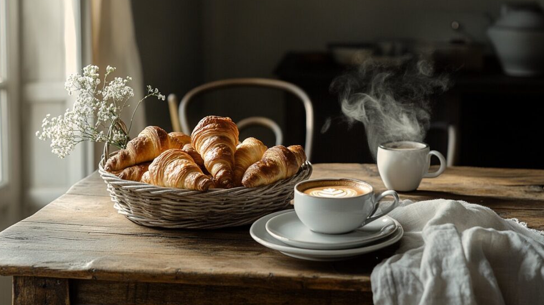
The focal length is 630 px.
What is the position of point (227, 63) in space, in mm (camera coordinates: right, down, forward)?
(-286, -574, 4036)

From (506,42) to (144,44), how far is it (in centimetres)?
180

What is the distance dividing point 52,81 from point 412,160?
50.3 inches

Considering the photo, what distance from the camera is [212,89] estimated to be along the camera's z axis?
233 centimetres

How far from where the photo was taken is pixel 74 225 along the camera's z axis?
3.87 ft

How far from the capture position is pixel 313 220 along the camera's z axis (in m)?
0.99

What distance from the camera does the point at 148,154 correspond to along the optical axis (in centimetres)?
120

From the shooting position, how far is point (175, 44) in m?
3.18

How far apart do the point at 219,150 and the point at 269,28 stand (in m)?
2.95

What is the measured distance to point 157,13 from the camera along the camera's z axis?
9.31ft

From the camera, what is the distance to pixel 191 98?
224cm

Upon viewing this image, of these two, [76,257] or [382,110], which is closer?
[76,257]

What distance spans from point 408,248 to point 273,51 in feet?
10.2

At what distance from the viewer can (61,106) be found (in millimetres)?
2123

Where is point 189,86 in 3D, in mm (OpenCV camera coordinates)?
(-473, -376, 3581)

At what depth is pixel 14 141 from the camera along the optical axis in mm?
2046

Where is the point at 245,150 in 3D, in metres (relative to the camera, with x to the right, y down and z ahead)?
(-0.05, 0.00, 1.19)

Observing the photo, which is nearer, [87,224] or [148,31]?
[87,224]

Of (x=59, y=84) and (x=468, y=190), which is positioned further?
(x=59, y=84)

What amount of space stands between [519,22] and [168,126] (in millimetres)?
1821

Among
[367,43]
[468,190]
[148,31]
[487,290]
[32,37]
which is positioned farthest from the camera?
[367,43]

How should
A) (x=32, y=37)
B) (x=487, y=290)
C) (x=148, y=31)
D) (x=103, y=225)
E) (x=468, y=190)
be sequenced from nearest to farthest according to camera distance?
(x=487, y=290), (x=103, y=225), (x=468, y=190), (x=32, y=37), (x=148, y=31)

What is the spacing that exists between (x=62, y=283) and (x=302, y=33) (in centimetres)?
320
